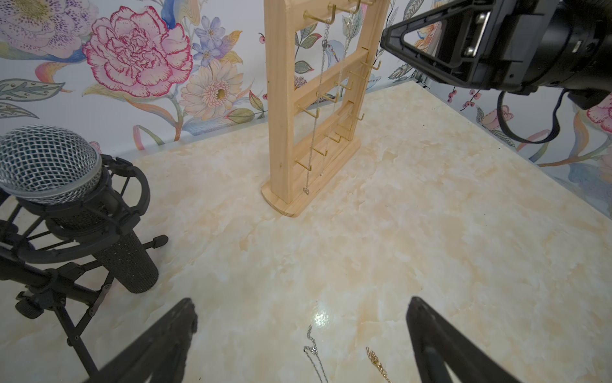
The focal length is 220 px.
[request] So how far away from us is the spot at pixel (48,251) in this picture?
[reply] 15.0 centimetres
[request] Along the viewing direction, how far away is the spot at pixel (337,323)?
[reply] 29.4 centimetres
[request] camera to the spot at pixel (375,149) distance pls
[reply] 49.1 centimetres
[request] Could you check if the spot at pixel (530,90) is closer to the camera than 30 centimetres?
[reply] Yes
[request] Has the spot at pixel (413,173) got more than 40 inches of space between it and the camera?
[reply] No
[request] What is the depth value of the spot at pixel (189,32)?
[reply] 36.1 centimetres
